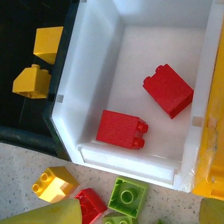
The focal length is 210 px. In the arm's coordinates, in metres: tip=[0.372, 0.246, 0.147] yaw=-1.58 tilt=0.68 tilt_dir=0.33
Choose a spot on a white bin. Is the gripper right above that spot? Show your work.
White bin: pixel (126, 157)
Spot straight below the gripper: (169, 188)
Offset right in the picture: about -0.037 m
Offset up in the picture: about 0.027 m
Picture right, in the arm's axes = (cos(yaw), sin(yaw)) = (cos(-1.58), sin(-1.58)) = (-0.009, -1.000)
Picture up, in the arm's axes = (-sin(yaw), cos(yaw)) = (1.000, -0.009)
Move = offset right * picture right + offset up * picture up = -0.037 * (-0.009, -1.000) + 0.027 * (1.000, -0.009) = (0.027, 0.037) m
Target = tip + move = (0.372, 0.246) + (0.027, 0.037) = (0.399, 0.283) m
Distance to move = sqrt(0.027^2 + 0.037^2) = 0.046 m
Lined up (within 0.02 m)? 0.046 >= 0.02, so no
